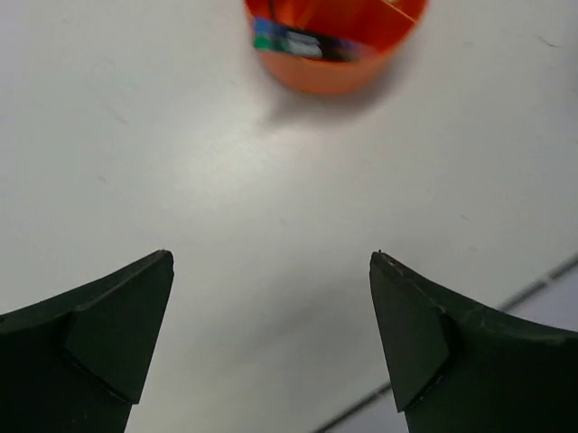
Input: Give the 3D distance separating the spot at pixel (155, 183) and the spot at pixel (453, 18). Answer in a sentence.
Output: The straight-line distance between the spot at pixel (155, 183) and the spot at pixel (453, 18) is 13.6 in.
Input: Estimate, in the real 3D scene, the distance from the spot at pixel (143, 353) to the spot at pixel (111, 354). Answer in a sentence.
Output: Measured in 3D, the distance from the spot at pixel (143, 353) to the spot at pixel (111, 354) is 0.9 in.
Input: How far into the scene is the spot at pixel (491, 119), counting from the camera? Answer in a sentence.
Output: The depth of the spot at pixel (491, 119) is 14.2 in.
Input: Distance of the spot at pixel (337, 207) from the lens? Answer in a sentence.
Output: The scene depth at the spot at pixel (337, 207) is 14.3 in.
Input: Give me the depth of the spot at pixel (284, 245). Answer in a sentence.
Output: Along the camera's viewing axis, the spot at pixel (284, 245) is 14.3 in out.
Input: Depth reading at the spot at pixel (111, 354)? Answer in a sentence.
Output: The spot at pixel (111, 354) has a depth from the camera of 3.9 in.
